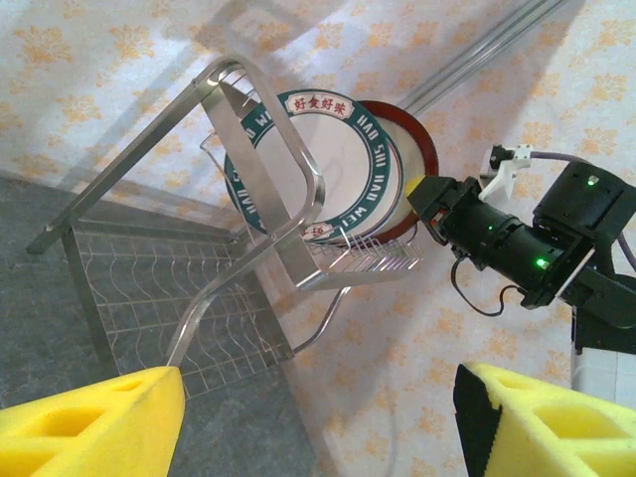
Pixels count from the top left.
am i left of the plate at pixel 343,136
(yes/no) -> yes
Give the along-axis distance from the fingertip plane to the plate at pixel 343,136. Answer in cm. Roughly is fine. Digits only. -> 36
